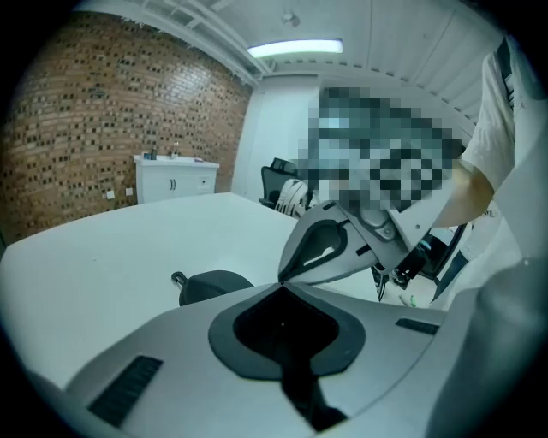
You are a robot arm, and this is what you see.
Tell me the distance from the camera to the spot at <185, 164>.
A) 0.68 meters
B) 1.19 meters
B

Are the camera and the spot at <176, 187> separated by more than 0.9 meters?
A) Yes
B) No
A

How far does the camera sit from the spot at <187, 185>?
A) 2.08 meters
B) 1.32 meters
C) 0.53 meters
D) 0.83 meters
B

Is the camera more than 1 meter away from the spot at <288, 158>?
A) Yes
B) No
A

